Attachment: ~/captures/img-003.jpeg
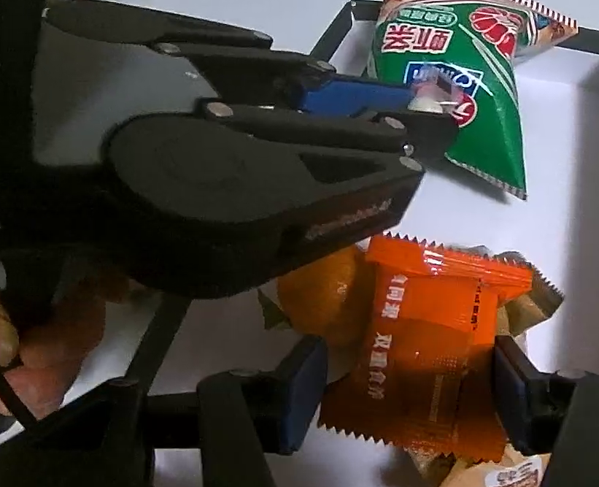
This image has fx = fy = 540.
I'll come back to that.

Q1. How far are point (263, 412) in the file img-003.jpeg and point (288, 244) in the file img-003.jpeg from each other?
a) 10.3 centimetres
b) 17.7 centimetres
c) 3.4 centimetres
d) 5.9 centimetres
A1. c

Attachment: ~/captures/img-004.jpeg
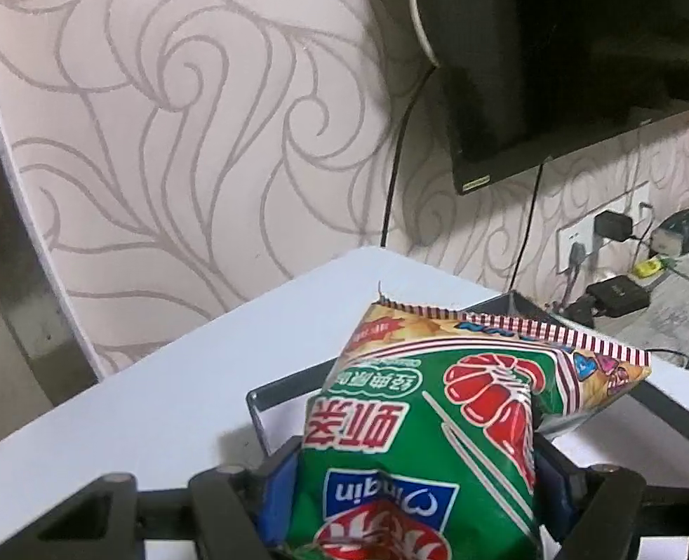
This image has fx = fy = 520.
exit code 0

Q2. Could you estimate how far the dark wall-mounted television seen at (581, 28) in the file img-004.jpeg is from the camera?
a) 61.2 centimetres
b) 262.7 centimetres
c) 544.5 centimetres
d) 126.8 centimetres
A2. a

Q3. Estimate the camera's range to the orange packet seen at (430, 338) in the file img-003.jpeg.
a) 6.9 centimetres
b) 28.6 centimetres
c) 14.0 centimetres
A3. c

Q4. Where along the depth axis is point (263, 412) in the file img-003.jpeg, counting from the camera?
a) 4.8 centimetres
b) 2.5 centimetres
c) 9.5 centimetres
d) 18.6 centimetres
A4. c

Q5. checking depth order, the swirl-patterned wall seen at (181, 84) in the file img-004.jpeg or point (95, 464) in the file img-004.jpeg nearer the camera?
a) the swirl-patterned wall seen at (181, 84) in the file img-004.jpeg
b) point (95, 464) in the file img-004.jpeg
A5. b

